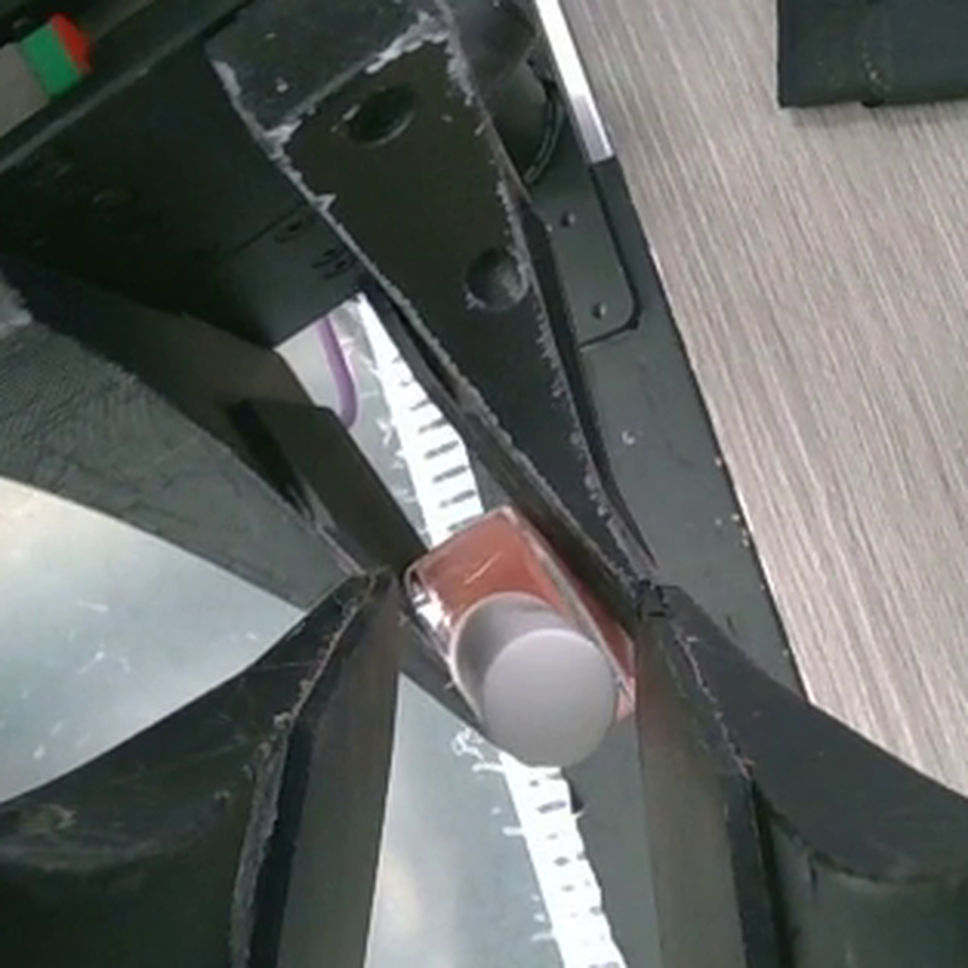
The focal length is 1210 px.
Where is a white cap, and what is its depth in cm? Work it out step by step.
Pixel: (531, 673)
Endpoints: (484, 726), (580, 630)
Size in pixels = √((580 - 484)² + (726 - 630)²) = 136 px
True size ≈ 1.5 cm
Depth = focal length × true size / size in pixels = 1210 × 1.5 / 136 = 13.3 cm
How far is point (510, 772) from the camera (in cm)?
49.4
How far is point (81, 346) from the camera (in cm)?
12.1
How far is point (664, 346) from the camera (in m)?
0.476
